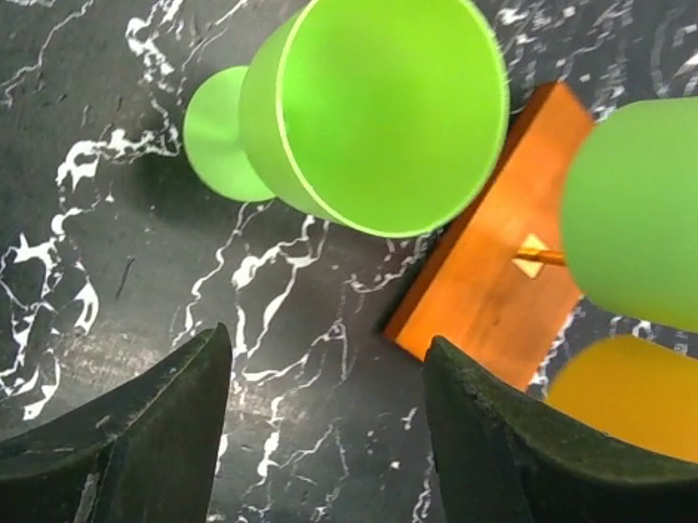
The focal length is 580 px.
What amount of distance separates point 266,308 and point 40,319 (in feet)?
0.400

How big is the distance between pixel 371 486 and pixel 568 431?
1.114 ft

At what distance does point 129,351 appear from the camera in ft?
1.032

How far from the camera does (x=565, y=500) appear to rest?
0.194 feet

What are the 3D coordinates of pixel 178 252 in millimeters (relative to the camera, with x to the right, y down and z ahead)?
(-94, -5, 319)

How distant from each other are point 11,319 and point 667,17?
0.513 m

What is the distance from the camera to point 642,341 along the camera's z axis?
209mm

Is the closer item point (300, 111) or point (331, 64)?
point (331, 64)

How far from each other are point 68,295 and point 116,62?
4.82 inches

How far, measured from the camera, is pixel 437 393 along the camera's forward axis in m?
0.130

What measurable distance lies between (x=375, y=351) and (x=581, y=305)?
0.188m

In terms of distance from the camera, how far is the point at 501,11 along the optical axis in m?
0.395

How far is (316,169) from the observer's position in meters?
0.269

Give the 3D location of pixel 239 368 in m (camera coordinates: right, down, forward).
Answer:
(-0.065, 0.064, 0.344)

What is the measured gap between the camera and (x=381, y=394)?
1.285ft

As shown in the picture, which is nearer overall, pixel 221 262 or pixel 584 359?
pixel 584 359

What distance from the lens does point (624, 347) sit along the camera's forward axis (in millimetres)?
204

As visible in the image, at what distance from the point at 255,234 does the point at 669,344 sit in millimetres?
397

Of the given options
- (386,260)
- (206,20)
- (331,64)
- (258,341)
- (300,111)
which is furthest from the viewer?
(386,260)

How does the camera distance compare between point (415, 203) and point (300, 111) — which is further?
point (300, 111)

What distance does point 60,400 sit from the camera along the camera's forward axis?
11.87 inches

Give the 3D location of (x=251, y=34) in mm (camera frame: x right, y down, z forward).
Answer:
(-54, -126, 322)

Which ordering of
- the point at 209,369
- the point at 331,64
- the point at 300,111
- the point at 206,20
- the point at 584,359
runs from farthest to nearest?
the point at 206,20, the point at 300,111, the point at 331,64, the point at 584,359, the point at 209,369
